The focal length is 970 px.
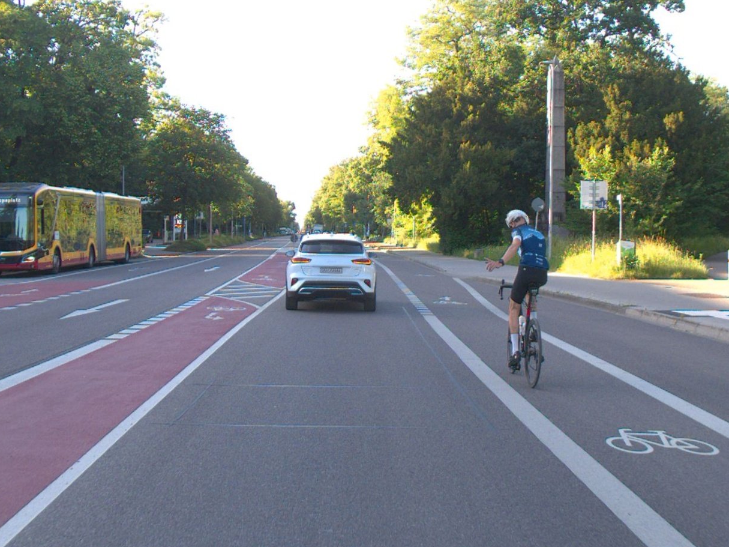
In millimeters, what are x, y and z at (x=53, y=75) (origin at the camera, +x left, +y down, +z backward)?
(17427, -10558, -53715)

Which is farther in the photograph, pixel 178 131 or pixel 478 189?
pixel 178 131

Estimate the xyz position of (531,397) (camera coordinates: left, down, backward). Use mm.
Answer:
(-1598, 1126, -9371)

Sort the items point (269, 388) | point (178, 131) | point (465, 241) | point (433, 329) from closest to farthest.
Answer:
point (269, 388) → point (433, 329) → point (465, 241) → point (178, 131)

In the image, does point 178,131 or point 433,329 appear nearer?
point 433,329

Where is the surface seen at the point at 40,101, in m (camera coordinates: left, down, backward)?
(17.81, -8.96, -52.64)

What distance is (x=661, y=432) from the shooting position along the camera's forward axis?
25.9ft

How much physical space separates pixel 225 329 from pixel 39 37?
4247 centimetres

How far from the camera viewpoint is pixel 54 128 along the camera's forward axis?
52383mm

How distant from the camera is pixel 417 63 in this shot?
72.5 meters

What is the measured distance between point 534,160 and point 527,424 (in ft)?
182

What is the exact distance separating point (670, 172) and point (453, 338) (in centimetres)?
4800

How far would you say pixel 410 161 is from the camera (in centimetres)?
6230

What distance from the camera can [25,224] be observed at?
34.0m

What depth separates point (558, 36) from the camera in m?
61.7

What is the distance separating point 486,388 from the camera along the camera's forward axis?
9.96 metres

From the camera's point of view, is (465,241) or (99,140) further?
(465,241)

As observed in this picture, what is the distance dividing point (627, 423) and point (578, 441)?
35.7 inches

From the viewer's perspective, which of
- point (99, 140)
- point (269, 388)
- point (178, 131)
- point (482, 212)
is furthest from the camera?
point (178, 131)

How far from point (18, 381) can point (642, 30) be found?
5841 cm

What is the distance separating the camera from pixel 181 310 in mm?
18791

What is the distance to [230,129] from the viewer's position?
257 feet

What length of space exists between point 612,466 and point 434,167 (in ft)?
180
